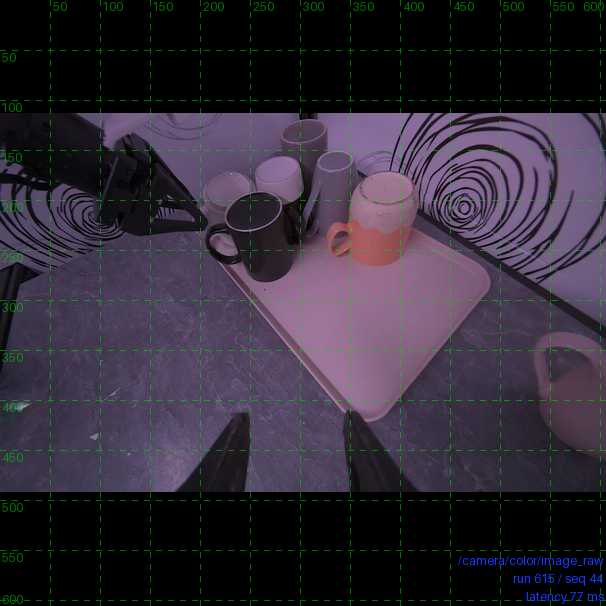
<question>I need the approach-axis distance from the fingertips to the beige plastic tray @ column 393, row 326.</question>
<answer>17.1 cm</answer>
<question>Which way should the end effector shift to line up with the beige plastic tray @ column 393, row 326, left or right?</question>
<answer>right</answer>
